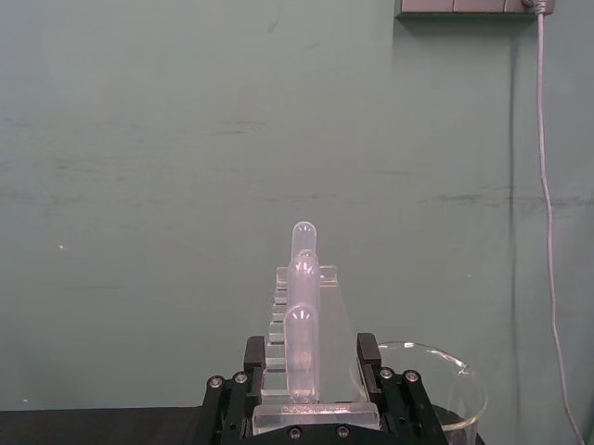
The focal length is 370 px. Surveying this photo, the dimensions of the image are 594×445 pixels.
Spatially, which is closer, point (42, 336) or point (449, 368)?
point (449, 368)

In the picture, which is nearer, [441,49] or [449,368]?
[449,368]

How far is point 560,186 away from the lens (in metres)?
0.695

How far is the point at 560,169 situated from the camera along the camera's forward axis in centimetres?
68.6

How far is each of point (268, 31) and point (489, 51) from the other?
0.388 meters

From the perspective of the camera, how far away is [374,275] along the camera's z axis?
0.748 metres

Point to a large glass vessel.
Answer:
(432, 390)

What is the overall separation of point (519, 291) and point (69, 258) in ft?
3.036

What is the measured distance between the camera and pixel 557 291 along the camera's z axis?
0.757 m

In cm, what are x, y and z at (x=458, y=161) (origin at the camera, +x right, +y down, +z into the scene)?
(30.5, -11.6, 68.2)

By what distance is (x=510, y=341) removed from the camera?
81.3cm

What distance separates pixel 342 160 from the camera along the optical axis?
2.217ft

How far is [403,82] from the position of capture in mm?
645

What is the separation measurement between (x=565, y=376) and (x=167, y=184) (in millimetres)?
964

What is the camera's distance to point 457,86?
0.649 m

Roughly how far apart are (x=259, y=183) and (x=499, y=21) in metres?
0.506

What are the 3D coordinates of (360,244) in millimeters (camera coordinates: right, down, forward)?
(129, 41, 726)

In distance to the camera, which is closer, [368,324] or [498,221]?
[498,221]
